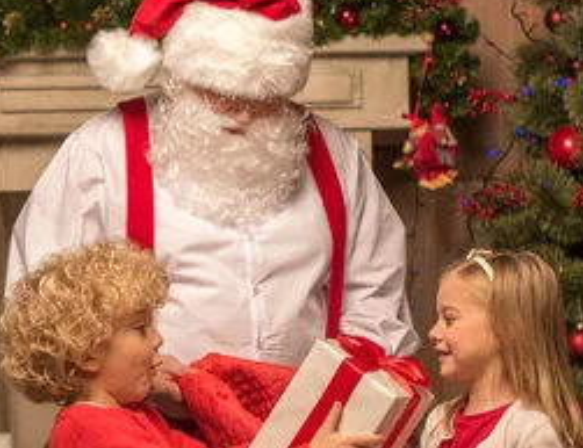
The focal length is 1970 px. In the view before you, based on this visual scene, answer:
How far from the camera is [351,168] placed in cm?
412

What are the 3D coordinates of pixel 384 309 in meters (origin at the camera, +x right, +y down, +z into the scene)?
(0.19, 0.18, 4.02)

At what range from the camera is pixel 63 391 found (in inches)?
130

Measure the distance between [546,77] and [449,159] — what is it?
0.32 m

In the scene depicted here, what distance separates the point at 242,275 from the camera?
3891 millimetres

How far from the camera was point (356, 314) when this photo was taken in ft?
13.1

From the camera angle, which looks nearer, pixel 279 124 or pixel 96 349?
pixel 96 349

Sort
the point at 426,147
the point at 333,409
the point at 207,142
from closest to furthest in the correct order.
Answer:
the point at 333,409 → the point at 207,142 → the point at 426,147

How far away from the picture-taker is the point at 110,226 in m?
3.96

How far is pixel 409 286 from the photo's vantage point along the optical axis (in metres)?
5.68

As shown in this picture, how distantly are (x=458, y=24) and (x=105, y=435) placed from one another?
2.39m

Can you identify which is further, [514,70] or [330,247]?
[514,70]

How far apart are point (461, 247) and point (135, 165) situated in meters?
1.95

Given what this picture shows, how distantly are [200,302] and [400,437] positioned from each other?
736mm

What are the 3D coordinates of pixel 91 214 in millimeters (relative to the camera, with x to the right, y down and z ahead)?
(-402, -19, 3946)

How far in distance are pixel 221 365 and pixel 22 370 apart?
45 centimetres

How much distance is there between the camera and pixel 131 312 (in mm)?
3245

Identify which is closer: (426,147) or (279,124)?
(279,124)

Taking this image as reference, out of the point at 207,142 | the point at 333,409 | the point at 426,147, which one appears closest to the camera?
the point at 333,409

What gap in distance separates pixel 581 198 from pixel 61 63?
1454mm

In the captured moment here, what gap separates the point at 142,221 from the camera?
3.92m

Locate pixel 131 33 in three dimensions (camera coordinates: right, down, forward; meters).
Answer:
(-0.34, -0.40, 4.15)

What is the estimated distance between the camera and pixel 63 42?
5225 millimetres
